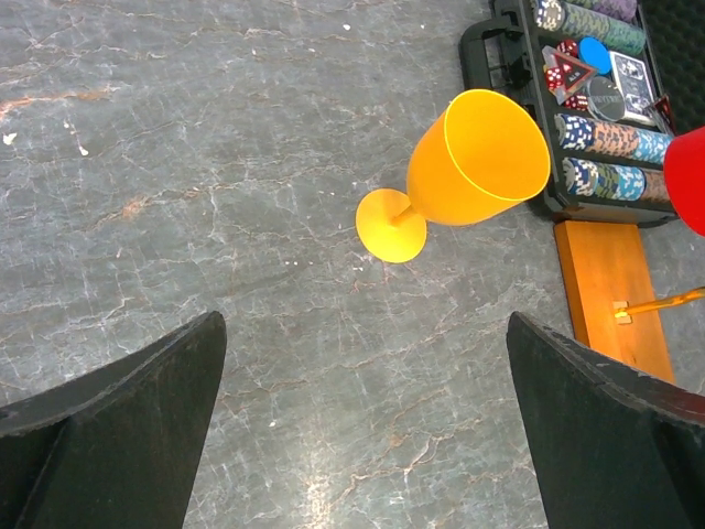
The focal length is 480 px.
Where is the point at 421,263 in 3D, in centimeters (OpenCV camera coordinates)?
(6.7, 0.0, 45.9)

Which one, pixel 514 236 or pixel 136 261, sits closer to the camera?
pixel 136 261

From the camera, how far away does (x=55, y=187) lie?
1.185 feet

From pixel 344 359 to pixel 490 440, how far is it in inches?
6.37

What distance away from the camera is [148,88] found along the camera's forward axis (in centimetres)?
40.6

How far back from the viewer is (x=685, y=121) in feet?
1.913

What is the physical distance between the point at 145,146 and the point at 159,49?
94 millimetres

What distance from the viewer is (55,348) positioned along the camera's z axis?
0.335 meters

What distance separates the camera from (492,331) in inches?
18.44

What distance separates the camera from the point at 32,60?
0.378 meters

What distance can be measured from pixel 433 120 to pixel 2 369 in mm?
432

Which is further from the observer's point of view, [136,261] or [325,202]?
[325,202]

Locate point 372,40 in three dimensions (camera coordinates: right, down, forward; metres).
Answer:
(0.022, -0.240, 0.508)

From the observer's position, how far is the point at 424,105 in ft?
1.677

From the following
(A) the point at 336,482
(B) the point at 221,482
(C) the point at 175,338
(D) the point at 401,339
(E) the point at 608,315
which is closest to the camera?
(C) the point at 175,338

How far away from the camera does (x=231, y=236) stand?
0.399m

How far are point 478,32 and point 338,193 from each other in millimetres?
270

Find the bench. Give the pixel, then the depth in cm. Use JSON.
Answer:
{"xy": [606, 281], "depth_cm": 51.6}
